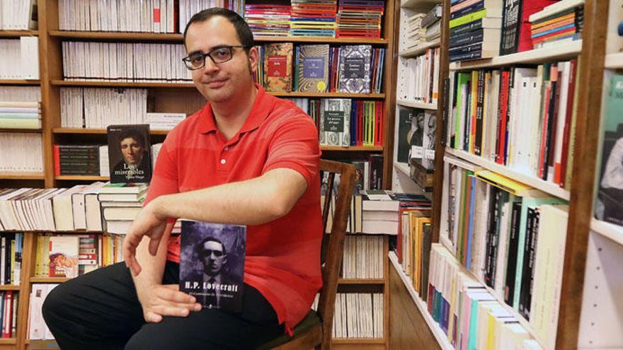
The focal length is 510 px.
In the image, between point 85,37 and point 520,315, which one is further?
point 85,37

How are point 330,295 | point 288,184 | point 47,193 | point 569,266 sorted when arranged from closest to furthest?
point 569,266
point 288,184
point 330,295
point 47,193

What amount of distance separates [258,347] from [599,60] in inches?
40.5

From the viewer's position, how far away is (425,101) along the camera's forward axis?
2.27 meters

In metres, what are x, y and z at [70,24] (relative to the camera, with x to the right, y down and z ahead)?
(-1.27, -0.79, 2.68)

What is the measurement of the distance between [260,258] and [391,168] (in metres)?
1.54

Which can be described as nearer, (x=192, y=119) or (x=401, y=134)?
(x=192, y=119)

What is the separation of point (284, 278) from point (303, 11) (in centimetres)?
169

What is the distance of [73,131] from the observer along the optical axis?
268 centimetres

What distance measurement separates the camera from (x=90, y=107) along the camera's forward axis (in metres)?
2.77

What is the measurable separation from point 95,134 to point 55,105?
1.01ft

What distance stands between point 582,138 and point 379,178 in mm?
1891

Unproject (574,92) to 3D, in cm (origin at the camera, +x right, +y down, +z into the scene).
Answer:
(54, -17, 105)

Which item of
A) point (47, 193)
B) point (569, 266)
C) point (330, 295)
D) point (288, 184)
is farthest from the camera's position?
point (47, 193)

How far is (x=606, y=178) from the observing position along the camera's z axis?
938 mm

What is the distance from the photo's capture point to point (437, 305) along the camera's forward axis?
1806mm

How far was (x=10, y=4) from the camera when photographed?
255 cm

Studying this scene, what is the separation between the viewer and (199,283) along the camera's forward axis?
1.24 meters

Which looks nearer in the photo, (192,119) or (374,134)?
(192,119)

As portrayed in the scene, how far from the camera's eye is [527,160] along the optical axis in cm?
126

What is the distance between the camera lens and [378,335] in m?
2.76

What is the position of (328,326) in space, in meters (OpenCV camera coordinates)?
(0.05, 0.45, 1.53)

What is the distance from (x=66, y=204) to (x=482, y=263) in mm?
1974
